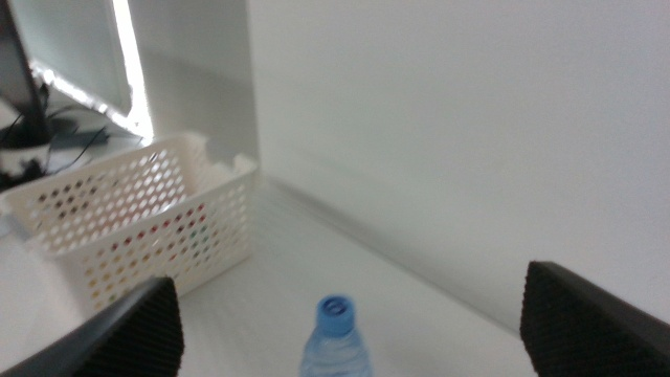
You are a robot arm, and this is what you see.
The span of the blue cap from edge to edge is 1.2 inches.
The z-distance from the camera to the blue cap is 15.2 inches.
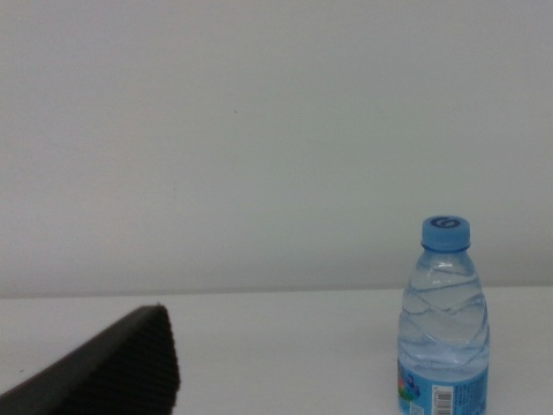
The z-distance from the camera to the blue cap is 12.7 inches.
